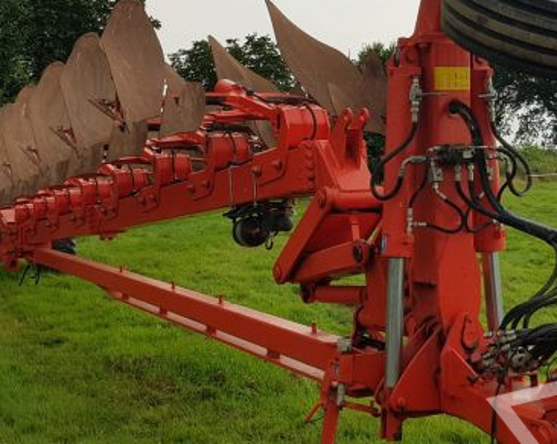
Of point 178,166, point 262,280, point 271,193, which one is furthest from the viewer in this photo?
point 262,280

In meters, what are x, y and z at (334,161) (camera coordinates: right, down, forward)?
(0.30, -0.32, 4.68)

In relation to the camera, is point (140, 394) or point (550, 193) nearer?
point (140, 394)

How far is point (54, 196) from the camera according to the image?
872 cm

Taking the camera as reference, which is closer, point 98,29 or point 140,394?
point 140,394

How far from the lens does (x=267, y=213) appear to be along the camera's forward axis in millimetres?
5733

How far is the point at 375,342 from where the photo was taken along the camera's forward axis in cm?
436

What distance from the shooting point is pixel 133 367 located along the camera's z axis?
778 cm

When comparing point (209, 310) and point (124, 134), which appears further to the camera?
point (124, 134)

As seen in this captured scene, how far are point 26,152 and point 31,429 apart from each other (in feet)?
14.1

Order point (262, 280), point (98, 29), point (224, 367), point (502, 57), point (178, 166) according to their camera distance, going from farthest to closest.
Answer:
point (98, 29) > point (262, 280) > point (224, 367) > point (178, 166) > point (502, 57)

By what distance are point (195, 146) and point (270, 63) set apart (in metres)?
6.71

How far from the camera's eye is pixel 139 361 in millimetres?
7959

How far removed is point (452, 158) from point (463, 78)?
0.36 meters

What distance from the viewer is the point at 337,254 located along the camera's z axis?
4.42 meters

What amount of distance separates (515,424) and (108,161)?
463cm

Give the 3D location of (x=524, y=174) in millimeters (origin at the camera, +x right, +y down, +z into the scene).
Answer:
(1041, -202, 3711)

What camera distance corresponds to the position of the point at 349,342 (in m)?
4.35

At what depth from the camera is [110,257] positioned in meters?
14.1

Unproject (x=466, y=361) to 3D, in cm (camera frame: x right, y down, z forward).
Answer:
(79, 58, 365)

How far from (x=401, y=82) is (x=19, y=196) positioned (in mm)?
7170

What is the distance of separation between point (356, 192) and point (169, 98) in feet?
8.17

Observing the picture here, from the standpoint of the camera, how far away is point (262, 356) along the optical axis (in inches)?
209
